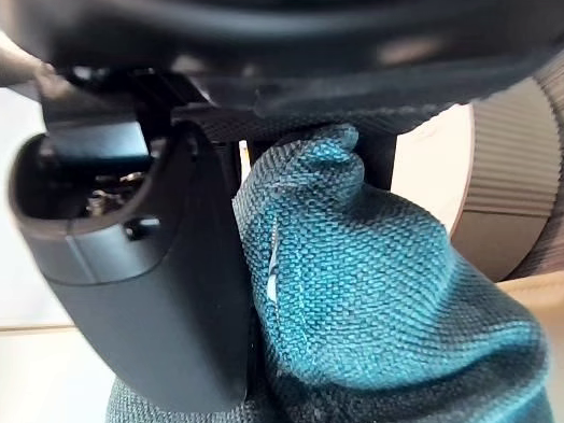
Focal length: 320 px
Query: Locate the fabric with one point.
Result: (381, 330)
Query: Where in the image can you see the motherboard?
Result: I can't see the motherboard here.
